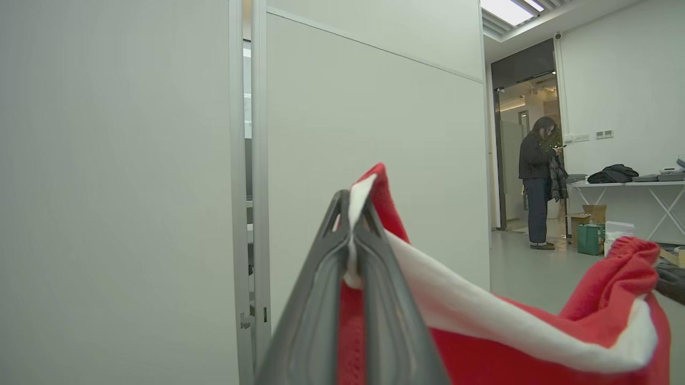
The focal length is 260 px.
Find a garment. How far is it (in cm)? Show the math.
Location: (536, 154)
Opposite edges: (535, 178), (538, 137)
Size in pixels = sqrt((538 - 535)^2 + (178 - 137)^2) = 41 px
Real size ≈ 49.5 cm
Distance from the camera = focal length * real size / size in pixels = 260 * 49.5 / 41 = 313.9 cm
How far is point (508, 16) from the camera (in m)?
3.415
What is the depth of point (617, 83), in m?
3.020
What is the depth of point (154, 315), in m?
0.512
